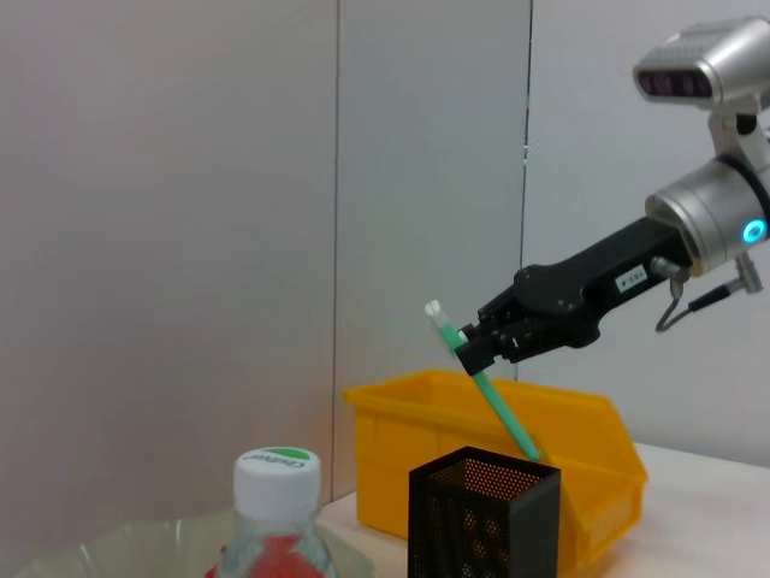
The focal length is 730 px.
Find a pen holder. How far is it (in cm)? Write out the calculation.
Position in the image: (483, 506)
Endpoints: (409, 511), (558, 514)
Size in the image = √((558 - 409)² + (514 - 511)²) = 149 px
True size ≈ 9.5 cm
Distance from the camera = focal length × true size / size in the image = 730 × 9.5 / 149 = 46.5 cm
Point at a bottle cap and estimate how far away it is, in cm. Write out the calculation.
Position in the image: (277, 478)
Endpoints: (235, 484), (320, 484)
Size in the image = 320 - 235 = 85 px
True size ≈ 3.0 cm
Distance from the camera = focal length × true size / size in the image = 730 × 3.0 / 85 = 25.8 cm
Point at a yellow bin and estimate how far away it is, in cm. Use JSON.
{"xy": [418, 418], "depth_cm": 57.8}
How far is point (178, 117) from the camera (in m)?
0.51
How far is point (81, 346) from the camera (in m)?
0.46
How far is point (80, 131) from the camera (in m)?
0.45
